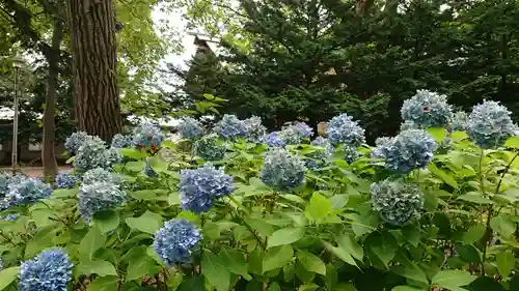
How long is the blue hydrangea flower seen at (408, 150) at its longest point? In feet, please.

0.6 feet

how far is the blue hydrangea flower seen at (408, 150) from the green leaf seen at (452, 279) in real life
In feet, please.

1.2 feet

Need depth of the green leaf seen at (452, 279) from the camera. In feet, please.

6.2 feet

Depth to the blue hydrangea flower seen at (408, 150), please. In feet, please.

6.3 feet

